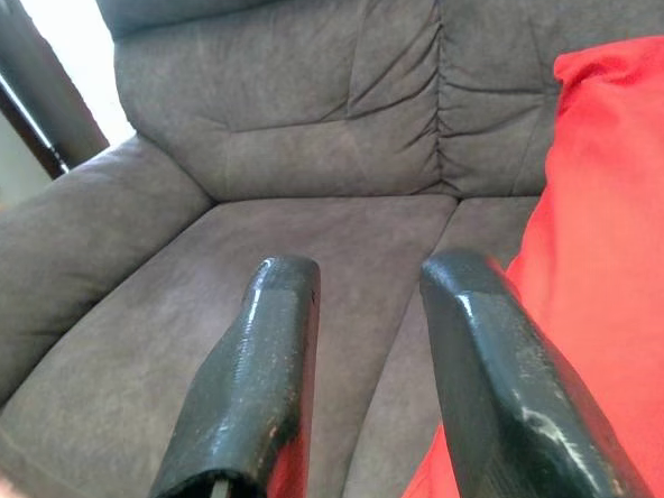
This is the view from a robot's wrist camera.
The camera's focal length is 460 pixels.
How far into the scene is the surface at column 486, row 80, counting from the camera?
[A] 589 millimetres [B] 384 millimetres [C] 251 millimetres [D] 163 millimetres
A
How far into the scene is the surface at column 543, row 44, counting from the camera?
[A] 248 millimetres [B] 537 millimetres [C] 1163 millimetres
B
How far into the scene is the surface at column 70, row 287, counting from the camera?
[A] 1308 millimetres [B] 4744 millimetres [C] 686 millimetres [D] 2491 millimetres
C
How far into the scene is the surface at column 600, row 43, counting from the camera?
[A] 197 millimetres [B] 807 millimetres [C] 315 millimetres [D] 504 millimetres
D
